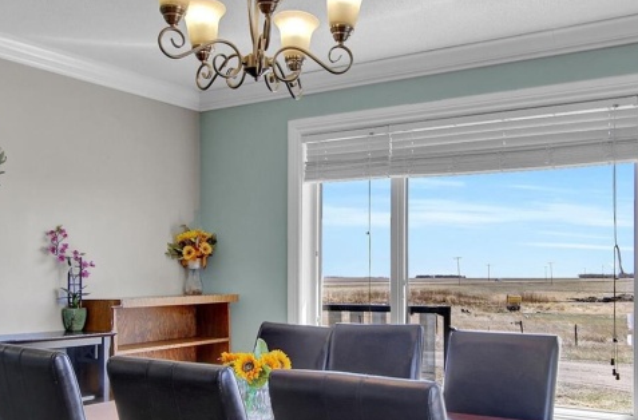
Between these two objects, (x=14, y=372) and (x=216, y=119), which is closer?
(x=14, y=372)

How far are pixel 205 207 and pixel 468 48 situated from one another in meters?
2.01

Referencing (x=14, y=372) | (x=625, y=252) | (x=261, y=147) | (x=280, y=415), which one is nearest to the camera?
(x=280, y=415)

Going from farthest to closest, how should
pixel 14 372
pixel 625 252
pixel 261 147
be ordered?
pixel 261 147, pixel 625 252, pixel 14 372

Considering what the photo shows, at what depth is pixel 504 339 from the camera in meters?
2.59

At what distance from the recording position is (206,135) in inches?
181

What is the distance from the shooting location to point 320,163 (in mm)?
4097

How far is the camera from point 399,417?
1.35 meters

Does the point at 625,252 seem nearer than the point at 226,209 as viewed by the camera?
Yes

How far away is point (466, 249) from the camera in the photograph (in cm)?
364

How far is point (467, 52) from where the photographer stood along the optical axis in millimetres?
3501

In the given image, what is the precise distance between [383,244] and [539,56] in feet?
4.31

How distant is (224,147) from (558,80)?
2.16 metres

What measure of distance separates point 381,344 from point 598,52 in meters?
1.70

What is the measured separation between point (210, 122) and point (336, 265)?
1307 mm

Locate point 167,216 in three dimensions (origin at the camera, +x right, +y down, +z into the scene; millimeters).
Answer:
(-941, 46, 4346)

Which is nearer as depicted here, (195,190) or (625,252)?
(625,252)

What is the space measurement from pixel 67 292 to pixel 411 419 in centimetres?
281

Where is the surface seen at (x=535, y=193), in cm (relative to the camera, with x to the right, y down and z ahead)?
(112, -8, 347)

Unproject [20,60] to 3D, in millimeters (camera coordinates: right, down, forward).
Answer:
(-1496, -741, 3614)

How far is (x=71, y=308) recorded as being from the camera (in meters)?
3.61

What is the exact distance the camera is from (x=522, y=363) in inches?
98.7

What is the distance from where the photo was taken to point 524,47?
3.33 m
